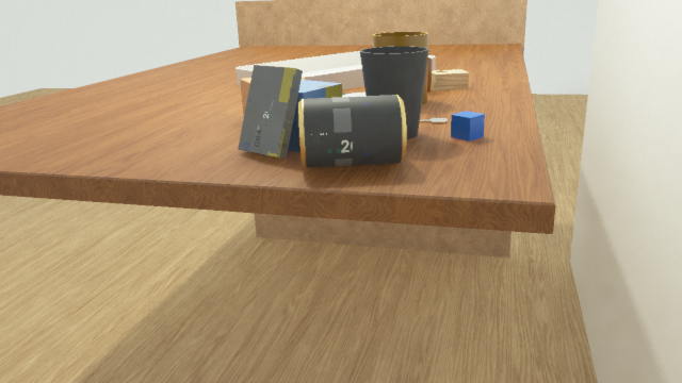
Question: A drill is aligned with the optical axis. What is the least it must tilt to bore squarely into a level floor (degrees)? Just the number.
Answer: 70

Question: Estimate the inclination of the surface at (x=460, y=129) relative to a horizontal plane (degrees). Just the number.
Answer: 90

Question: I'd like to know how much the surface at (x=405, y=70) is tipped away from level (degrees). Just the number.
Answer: 83

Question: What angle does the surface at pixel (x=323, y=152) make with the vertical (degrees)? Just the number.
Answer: 21

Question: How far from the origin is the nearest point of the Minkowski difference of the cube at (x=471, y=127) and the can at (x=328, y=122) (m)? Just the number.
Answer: 0.100

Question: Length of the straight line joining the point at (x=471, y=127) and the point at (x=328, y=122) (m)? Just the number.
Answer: 0.211

